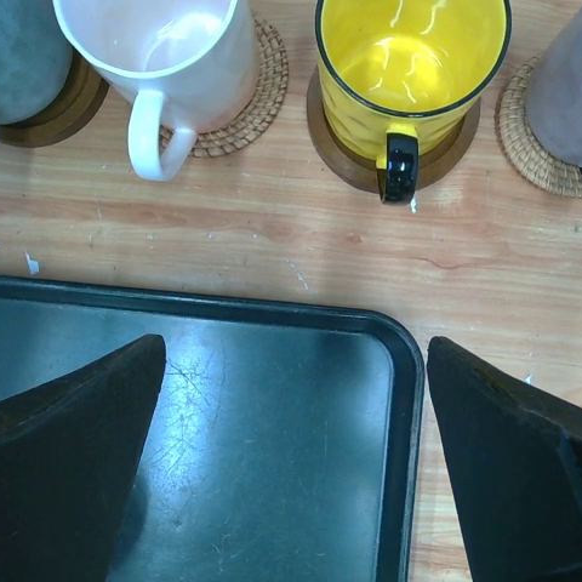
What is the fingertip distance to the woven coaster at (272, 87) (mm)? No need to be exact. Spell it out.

Two hundred fifteen millimetres

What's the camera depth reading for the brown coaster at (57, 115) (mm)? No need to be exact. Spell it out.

Three hundred millimetres

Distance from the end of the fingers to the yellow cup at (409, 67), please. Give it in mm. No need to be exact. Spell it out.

Two hundred twenty-one millimetres

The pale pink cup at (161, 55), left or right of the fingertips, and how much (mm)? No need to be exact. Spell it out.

Left: ninety millimetres

